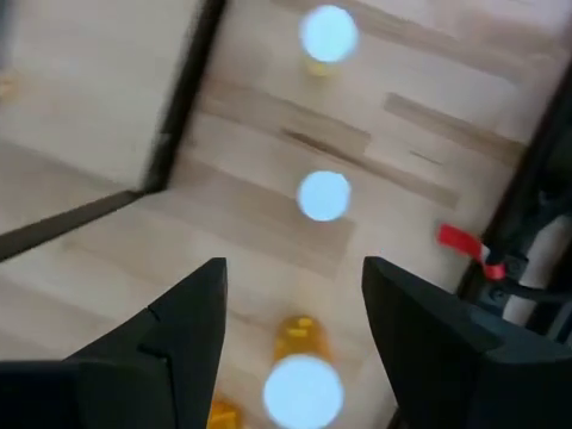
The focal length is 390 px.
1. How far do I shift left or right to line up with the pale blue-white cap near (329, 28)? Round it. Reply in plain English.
That's 2 cm to the right.
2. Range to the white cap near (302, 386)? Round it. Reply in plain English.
22 cm, roughly.
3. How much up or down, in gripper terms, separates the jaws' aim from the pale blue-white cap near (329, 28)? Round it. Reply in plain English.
The pale blue-white cap near (329, 28) is 7 cm up.
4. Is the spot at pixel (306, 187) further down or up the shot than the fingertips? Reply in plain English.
The spot at pixel (306, 187) is further up in the shot.
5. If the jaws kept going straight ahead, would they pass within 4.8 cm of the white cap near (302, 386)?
no
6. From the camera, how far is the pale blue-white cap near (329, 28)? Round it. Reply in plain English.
Somewhere near 19 cm.
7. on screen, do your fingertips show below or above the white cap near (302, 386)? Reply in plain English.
The fingertips appear above the white cap near (302, 386) in the shot.
